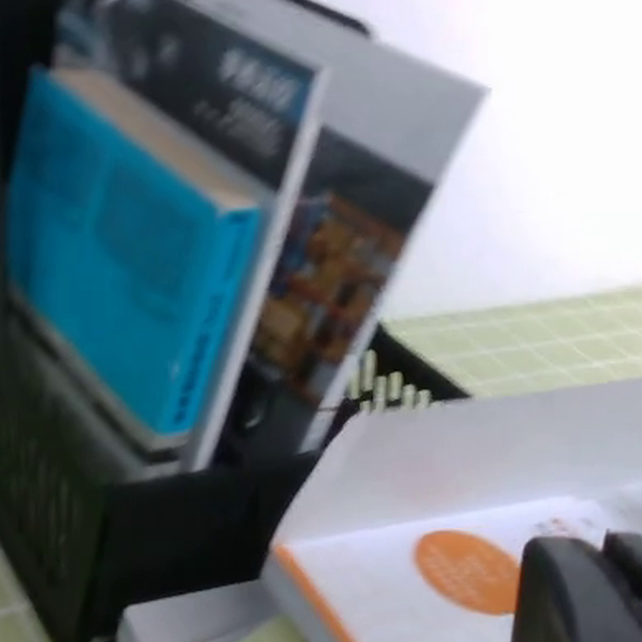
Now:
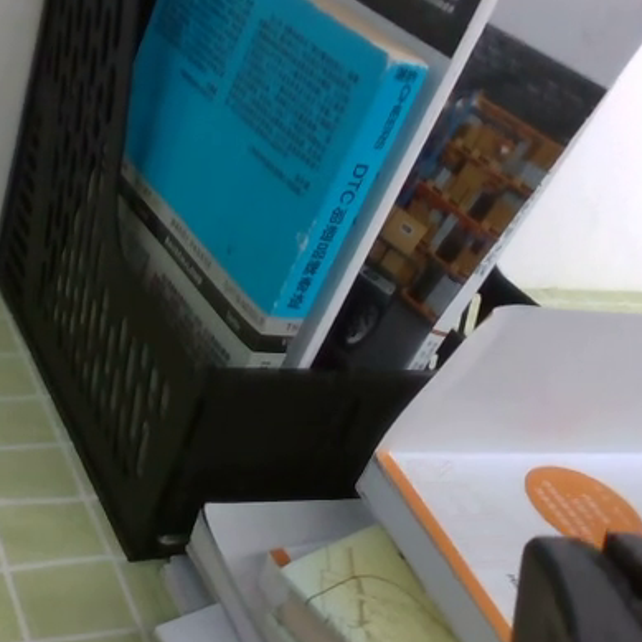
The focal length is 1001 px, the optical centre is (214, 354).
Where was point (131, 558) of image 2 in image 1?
out of view
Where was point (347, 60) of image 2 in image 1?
[190, 206]
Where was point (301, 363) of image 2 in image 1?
[196, 466]
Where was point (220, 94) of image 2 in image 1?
[89, 228]
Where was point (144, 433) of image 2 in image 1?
[61, 544]
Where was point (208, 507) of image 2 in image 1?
[128, 610]
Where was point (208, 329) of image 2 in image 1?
[106, 445]
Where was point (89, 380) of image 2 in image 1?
[8, 492]
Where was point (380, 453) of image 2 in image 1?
[275, 546]
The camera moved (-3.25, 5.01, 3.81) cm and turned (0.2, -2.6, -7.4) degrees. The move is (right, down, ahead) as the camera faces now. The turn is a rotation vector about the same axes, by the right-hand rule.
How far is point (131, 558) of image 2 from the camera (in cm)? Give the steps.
Match in image 1: out of view, so can't triangulate
Depth by eye ≈ 45.5 cm
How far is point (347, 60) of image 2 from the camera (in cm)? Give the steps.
Match in image 1: (190, 206)
Lens distortion: small
Corrected for the turn = (190, 206) rotated by (-0.2, 2.6, 7.4) degrees = (254, 211)
Disparity in y = 211 − 60 = 151 px
Pixels from centre = 211 − 354 = -143 px
Depth = (focal length × move down − pixels from centre × move ahead) / disparity = (1001 × 5.01 − (-143) × 3.81) / 151 = (5015.01 − (-544.83)) / 151 = 5559.84 / 151 = 36.8 cm
